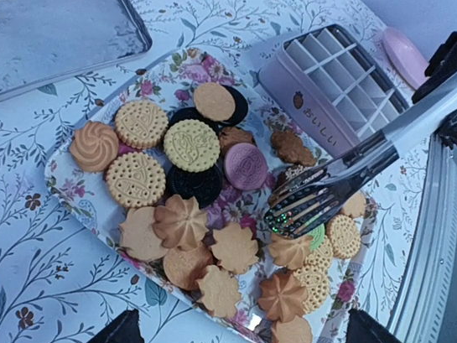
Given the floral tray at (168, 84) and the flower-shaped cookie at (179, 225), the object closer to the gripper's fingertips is the flower-shaped cookie.
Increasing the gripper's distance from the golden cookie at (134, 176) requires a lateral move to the right.
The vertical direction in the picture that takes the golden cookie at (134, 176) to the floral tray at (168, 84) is up.
